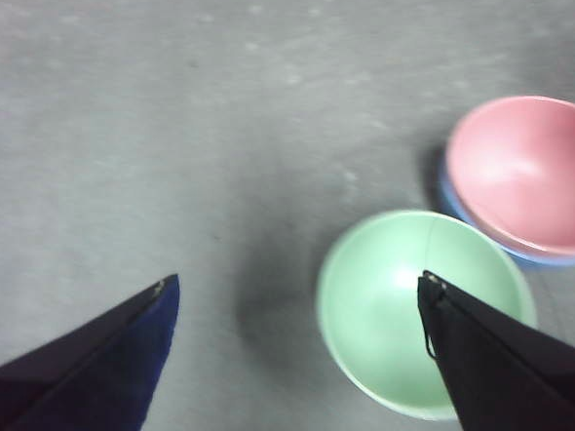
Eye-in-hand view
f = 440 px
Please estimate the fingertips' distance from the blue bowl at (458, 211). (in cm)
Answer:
27.0 cm
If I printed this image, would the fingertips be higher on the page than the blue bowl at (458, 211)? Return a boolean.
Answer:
false
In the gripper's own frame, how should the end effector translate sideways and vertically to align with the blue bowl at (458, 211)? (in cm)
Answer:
right 13.2 cm; down 6.8 cm
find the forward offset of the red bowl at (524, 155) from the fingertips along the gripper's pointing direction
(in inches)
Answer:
11.6 in
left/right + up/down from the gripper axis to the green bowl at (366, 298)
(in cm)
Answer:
right 5.8 cm; down 14.3 cm
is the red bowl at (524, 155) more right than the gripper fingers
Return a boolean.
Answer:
true
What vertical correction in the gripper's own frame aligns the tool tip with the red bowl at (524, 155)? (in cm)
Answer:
down 3.9 cm
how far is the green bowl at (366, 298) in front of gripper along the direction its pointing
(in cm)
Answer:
21.1 cm
